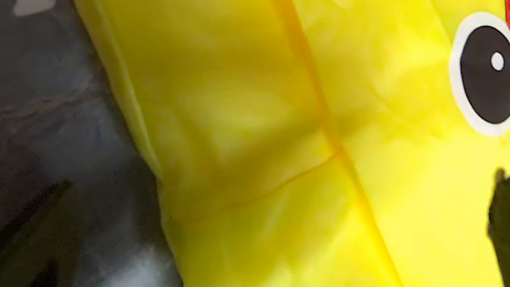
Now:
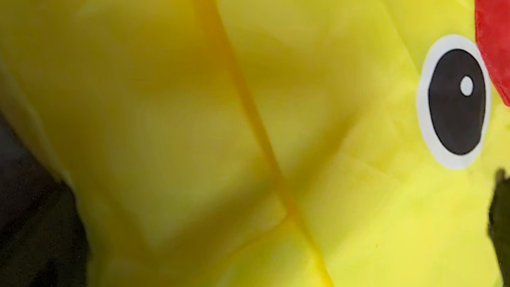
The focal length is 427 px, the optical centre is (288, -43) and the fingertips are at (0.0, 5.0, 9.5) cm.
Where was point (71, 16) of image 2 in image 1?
out of view
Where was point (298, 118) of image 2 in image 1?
[345, 70]
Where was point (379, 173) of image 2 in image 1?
[417, 129]
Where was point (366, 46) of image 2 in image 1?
[403, 13]
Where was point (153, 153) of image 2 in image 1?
[227, 86]
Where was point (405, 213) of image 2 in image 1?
[441, 167]
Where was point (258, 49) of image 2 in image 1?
[313, 7]
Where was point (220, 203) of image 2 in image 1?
[277, 135]
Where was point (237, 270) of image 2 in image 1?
[290, 199]
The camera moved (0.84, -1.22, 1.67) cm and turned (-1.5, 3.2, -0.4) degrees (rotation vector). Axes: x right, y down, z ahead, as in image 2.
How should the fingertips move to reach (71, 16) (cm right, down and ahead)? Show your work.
Same point in image 1: out of view, so can't triangulate
Depth ≈ 9.1 cm
Right of the camera = (x - centre x) * depth / focal length = (71 - 288) * 9.1 / 427 = -4.6 cm
Down from the camera = (y - centre y) * depth / focal length = (16 - (-43)) * 9.1 / 427 = 1.3 cm
From the fingertips = (right, down, depth) - fingertips = (-4.6, 1.3, 9.1) - (0.0, 5.0, 9.5) = (-4.6, -3.7, -0.4) cm
Between the fingers? no
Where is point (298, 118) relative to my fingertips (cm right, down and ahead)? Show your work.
Same point in image 1: (345, 70)
Lens distortion: small
Without the rotation = (345, 70) rotated by (1.5, -3.2, 0.4) degrees = (320, 58)
Shift in y = 58 - 118 = -60 px
Pixels from centre = 58 - (-43) = 101 px
Depth = (focal length * move down - pixels from centre * move ahead) / shift = (427 * (-1.22) - 101 * 1.67) / (-60) = (-520.94 - 168.67) / (-60) = -689.61 / (-60) = 11.5 cm
Right of the camera ≈ 0.3 cm
Down from the camera ≈ 4.1 cm
From the fingertips = (right, down, depth) - fingertips = (0.3, 4.1, 11.5) - (0.0, 5.0, 9.5) = (0.3, -0.9, 2.0) cm
Between the fingers? no
